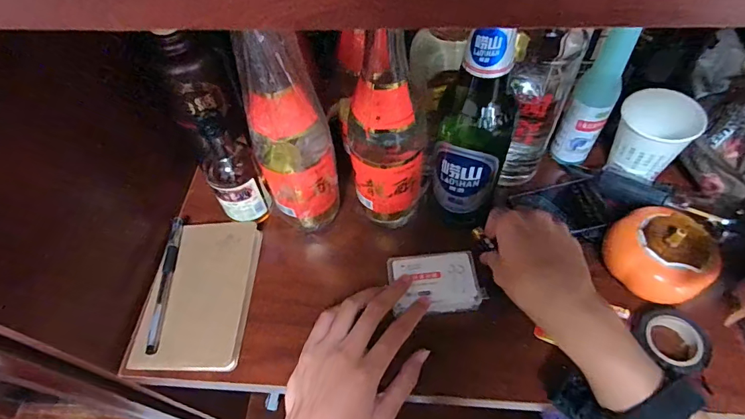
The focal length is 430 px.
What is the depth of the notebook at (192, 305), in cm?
43.4
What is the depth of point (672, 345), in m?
0.372
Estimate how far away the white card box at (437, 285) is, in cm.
41.6
